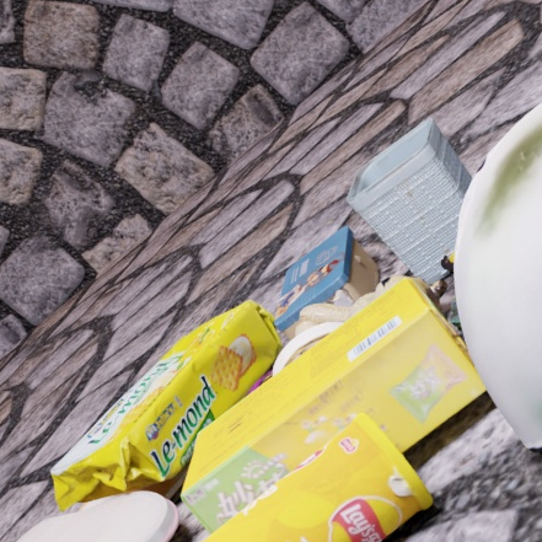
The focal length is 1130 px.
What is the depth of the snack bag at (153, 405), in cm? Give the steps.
Endpoints: (60, 508), (263, 307)
Real size ~ 27.4 cm
Size in the image = sqrt((263 - 60)**2 + (508 - 307)**2) = 286 px
Distance = focal length * real size / size in the image = 1130 * 27.4 / 286 = 108.3 cm
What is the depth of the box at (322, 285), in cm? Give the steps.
Endpoints: (274, 326), (374, 261)
Real size ~ 11.8 cm
Size in the image = sqrt((374 - 274)**2 + (326 - 261)**2) = 119 px
Distance = focal length * real size / size in the image = 1130 * 11.8 / 119 = 112.1 cm
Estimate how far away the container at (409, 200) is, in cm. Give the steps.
Endpoints: (355, 178), (443, 274)
Real size ~ 11.6 cm
Size in the image = sqrt((443 - 355)**2 + (274 - 178)**2) = 130 px
Distance = focal length * real size / size in the image = 1130 * 11.6 / 130 = 100.8 cm
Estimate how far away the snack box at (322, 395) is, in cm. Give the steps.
Endpoints: (197, 519), (452, 326)
Real size ~ 22.7 cm
Size in the image = sqrt((452 - 197)**2 + (519 - 326)**2) = 320 px
Distance = focal length * real size / size in the image = 1130 * 22.7 / 320 = 80.2 cm
